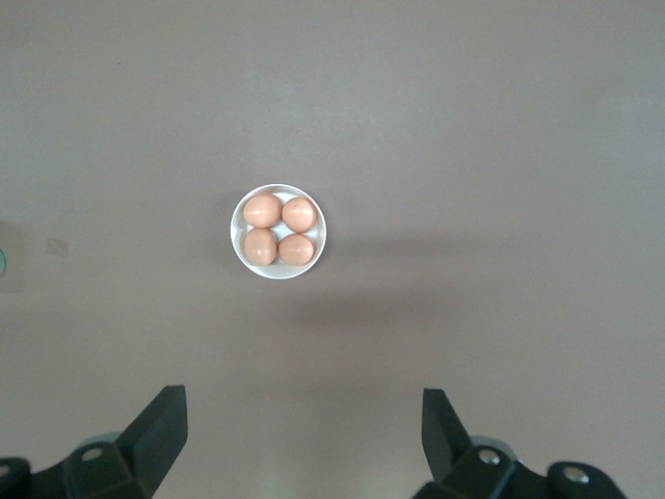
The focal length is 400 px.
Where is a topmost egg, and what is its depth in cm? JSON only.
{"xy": [262, 212], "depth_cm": 49.3}
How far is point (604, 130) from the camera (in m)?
0.518
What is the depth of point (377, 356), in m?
0.580
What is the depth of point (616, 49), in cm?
50.0
